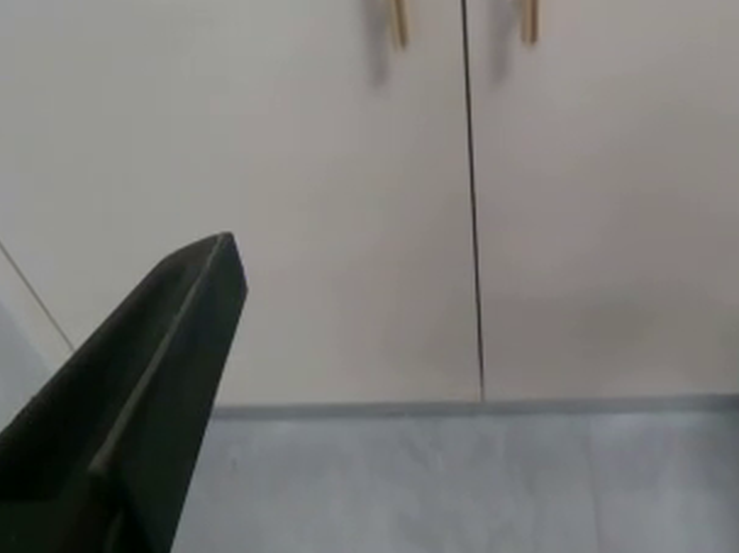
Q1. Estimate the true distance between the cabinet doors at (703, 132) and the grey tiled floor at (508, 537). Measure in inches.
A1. around 20.7 in

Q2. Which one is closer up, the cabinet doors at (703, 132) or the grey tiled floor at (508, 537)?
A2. the cabinet doors

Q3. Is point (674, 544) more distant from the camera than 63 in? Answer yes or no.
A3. no

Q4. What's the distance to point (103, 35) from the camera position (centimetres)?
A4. around 54.7 cm

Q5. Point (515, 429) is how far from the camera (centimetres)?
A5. around 97.0 cm

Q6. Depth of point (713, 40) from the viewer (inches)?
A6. around 19.8 in

